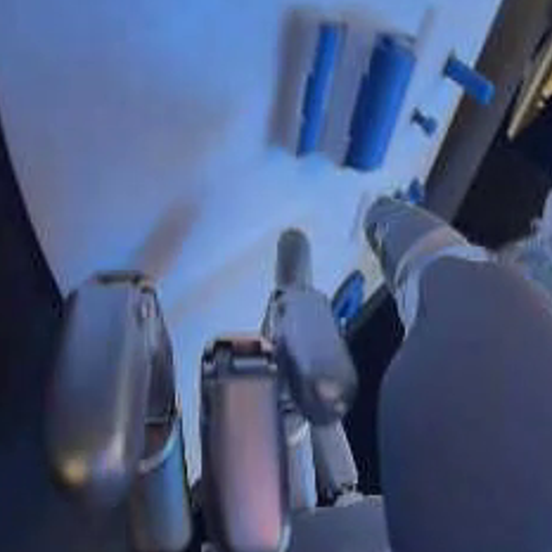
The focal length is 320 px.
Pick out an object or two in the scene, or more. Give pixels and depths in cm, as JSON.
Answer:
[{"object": "cylinders", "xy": [382, 103], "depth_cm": 15.1}]

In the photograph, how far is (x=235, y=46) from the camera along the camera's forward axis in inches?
4.47

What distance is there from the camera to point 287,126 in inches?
6.21

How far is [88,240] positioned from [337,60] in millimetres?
120

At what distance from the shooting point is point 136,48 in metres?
0.090

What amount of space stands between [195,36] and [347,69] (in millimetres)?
74

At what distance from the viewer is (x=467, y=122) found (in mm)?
378

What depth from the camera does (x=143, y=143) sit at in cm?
11.1

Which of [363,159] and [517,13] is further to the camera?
[517,13]

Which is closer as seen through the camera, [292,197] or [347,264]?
[292,197]

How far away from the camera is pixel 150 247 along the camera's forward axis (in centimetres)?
13.8

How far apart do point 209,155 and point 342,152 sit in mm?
76

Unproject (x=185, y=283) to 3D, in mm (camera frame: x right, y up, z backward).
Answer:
(-47, -2, -167)

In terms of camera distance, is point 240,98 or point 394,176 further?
point 394,176

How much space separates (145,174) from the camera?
0.118 meters

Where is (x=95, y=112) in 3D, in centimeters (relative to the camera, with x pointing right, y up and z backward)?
(-6.0, 4.2, -9.3)

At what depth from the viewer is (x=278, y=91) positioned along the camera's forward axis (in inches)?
5.54
